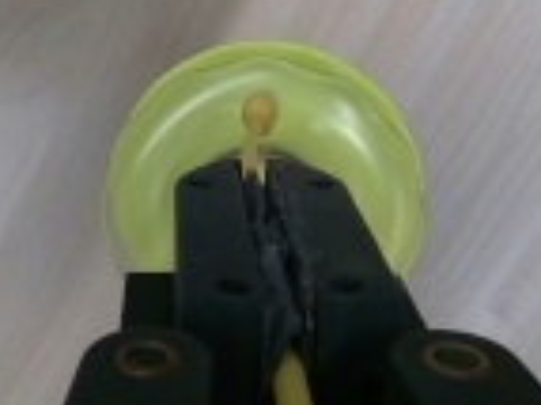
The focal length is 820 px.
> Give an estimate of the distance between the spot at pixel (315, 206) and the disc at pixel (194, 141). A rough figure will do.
6cm
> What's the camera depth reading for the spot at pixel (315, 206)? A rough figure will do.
12cm
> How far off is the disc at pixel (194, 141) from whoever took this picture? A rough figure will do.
18cm
